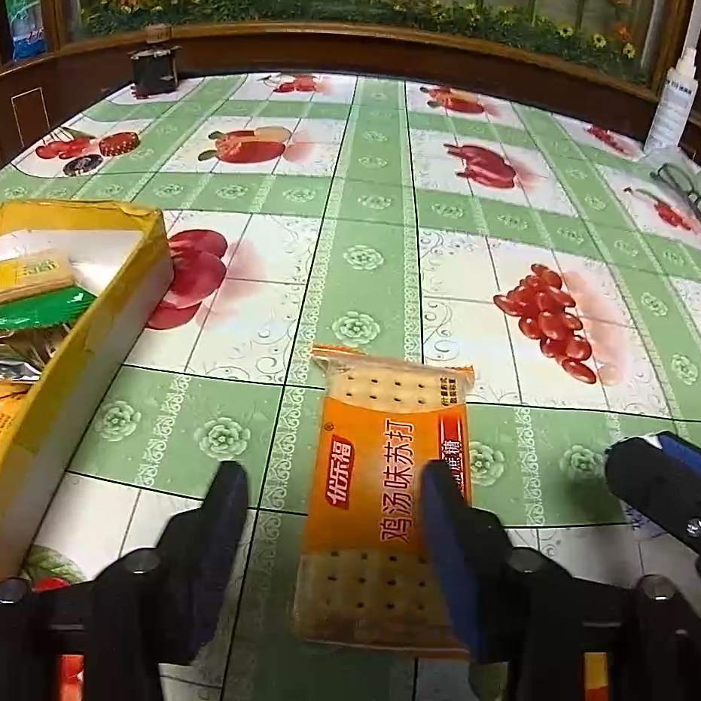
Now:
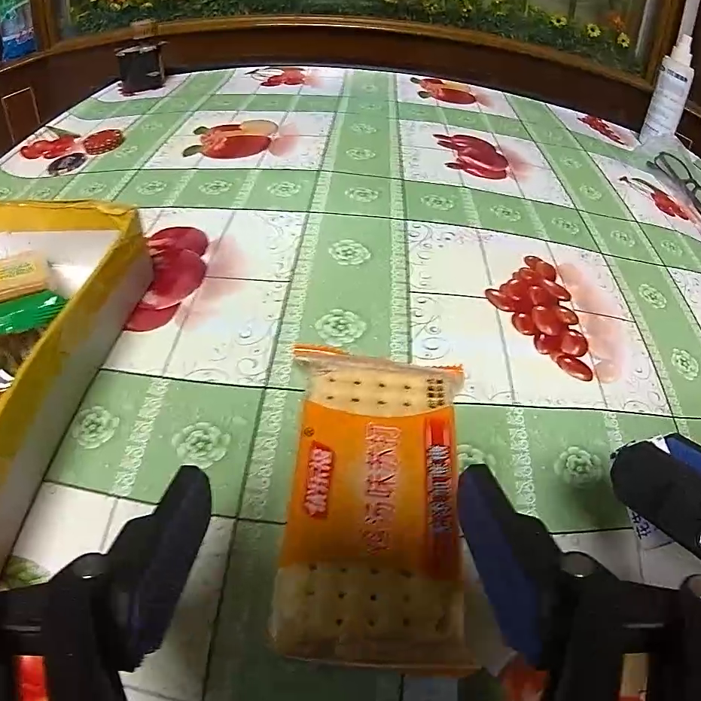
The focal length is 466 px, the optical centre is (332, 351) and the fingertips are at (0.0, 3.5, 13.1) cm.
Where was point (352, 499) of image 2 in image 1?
[371, 490]
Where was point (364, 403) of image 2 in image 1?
[382, 400]
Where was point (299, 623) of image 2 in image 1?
[321, 607]
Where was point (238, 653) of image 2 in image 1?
[257, 640]
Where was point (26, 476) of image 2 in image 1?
[49, 468]
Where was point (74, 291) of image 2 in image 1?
[100, 289]
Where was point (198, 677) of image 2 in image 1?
[220, 661]
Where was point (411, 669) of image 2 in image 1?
[425, 652]
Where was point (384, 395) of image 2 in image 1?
[400, 393]
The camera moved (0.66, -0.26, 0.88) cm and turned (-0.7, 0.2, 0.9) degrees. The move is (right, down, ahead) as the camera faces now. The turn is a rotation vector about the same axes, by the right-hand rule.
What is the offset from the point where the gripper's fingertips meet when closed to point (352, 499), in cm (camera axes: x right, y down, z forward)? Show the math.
Same point in image 1: (371, 490)
Lens distortion: small
Corrected for the turn = (371, 490) rotated by (0.7, -0.2, -0.9) degrees = (371, 483)
Parallax in x = 371 - 352 = 19 px
Pixels from centre = 371 - 332 = 39 px
Depth = (focal length * move right - pixels from centre * move ahead) / parallax = (466 * 0.66 - 39 * 0.88) / 19 = (307.56 - 34.32) / 19 = 273.24 / 19 = 14.4 cm
Right of the camera ≈ 0.6 cm
Down from the camera ≈ 4.8 cm
Offset = (right, down, depth) - fingertips = (0.6, 4.8, 14.4) - (0.0, 3.5, 13.1) = (0.6, 1.3, 1.3) cm
Would the fingertips close on that exact spot? maybe
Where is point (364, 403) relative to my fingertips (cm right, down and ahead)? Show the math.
Same point in image 1: (382, 400)
Lens distortion: small
Corrected for the turn = (382, 400) rotated by (0.7, -0.2, -0.9) degrees = (381, 393)
Parallax in x = 381 - 364 = 17 px
Pixels from centre = 381 - 332 = 49 px
Depth = (focal length * move right - pixels from centre * move ahead) / parallax = (466 * 0.66 - 49 * 0.88) / 17 = (307.56 - 43.12) / 17 = 264.44 / 17 = 15.6 cm
Right of the camera = (x - centre x) * depth / focal length = (364 - 332) * 15.6 / 466 = 1.1 cm
Down from the camera = (y - centre y) * depth / focal length = (403 - 351) * 15.6 / 466 = 1.7 cm
Offset = (right, down, depth) - fingertips = (1.1, 1.7, 15.6) - (0.0, 3.5, 13.1) = (1.1, -1.8, 2.5) cm
Would the fingertips close on that exact spot? no
